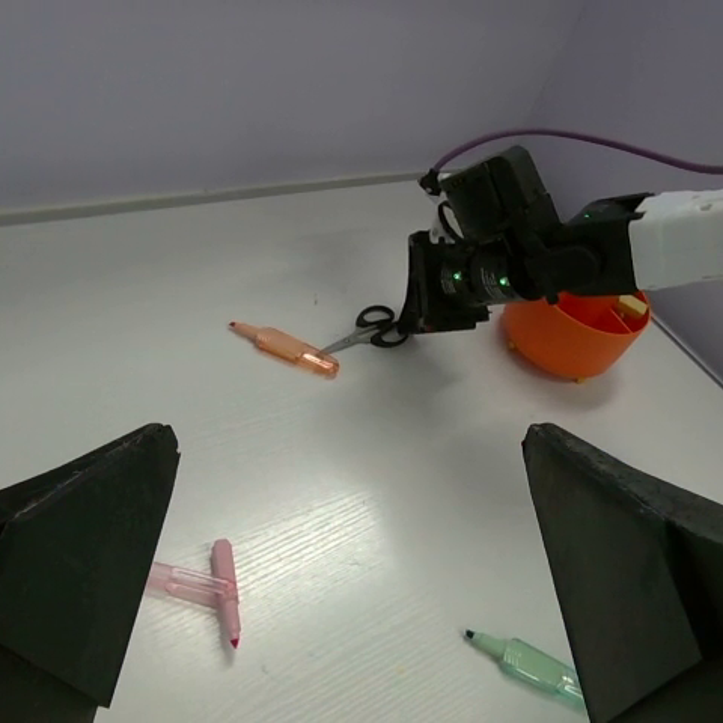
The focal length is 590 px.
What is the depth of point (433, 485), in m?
0.536
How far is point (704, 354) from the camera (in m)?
0.827
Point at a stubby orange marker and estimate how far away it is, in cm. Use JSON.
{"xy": [289, 347], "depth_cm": 58.8}
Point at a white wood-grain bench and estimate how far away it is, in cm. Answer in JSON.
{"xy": [112, 347], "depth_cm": 53.6}
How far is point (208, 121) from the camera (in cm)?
67.8
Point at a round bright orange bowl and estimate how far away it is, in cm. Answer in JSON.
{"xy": [571, 339], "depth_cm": 61.7}
